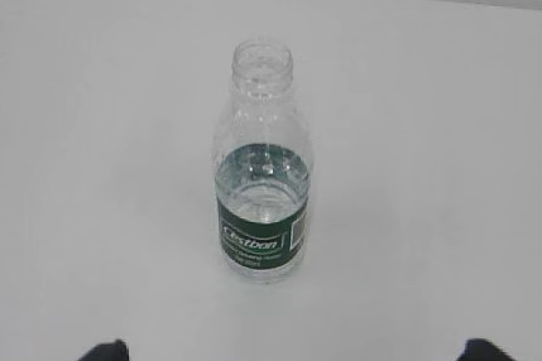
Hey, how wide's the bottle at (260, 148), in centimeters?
5.4 cm.
